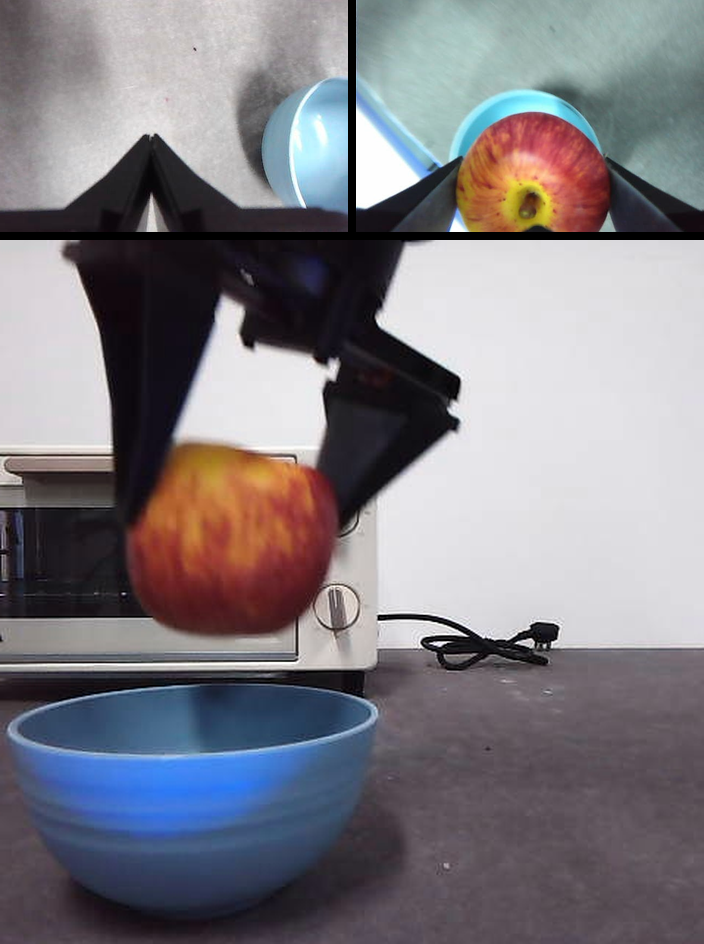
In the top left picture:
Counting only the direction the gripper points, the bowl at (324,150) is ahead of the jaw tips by 16.6 centimetres.
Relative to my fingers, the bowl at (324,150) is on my right.
